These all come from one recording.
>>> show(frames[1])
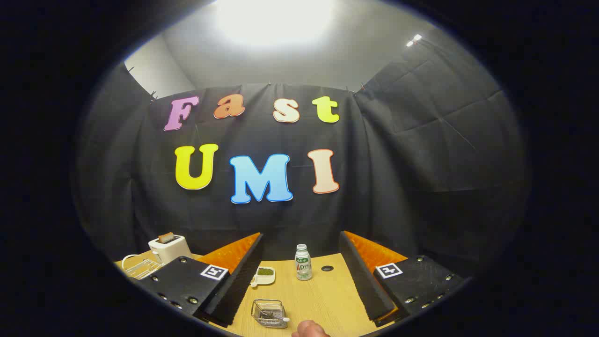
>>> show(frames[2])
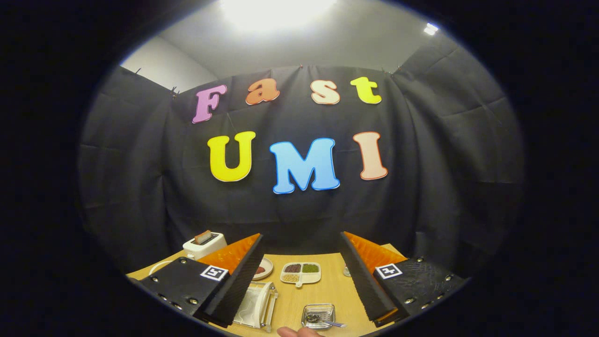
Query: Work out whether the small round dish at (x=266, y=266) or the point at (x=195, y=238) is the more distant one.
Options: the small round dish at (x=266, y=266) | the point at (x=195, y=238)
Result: the small round dish at (x=266, y=266)
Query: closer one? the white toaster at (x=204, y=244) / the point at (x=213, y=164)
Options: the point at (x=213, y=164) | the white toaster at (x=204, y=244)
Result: the white toaster at (x=204, y=244)
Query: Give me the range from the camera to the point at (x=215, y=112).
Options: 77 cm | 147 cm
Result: 77 cm
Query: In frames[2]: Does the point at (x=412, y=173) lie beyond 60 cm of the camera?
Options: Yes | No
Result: Yes
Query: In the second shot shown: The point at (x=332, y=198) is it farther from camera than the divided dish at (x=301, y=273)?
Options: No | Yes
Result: Yes
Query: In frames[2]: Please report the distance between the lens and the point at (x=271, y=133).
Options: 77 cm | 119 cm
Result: 77 cm
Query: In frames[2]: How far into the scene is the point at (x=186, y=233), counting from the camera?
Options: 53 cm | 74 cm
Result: 74 cm
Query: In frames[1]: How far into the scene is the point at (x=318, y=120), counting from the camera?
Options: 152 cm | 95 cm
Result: 95 cm
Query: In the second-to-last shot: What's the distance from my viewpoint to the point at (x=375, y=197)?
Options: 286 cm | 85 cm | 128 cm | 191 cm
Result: 85 cm
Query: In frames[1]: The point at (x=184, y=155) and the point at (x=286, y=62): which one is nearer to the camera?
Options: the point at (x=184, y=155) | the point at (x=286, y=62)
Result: the point at (x=184, y=155)
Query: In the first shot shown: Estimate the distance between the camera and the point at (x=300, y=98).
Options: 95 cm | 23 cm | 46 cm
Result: 95 cm
